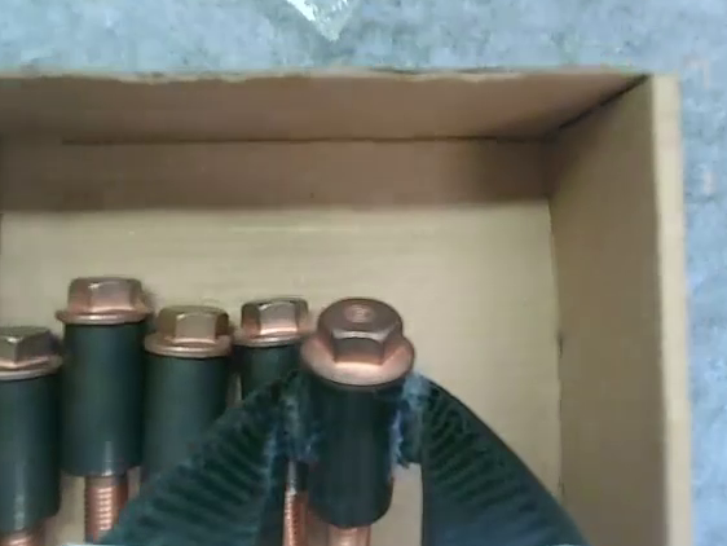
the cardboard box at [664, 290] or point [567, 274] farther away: Point [567, 274].
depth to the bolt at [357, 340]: 105 millimeters.
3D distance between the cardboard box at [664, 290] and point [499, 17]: 90 millimeters.
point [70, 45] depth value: 151 millimeters.
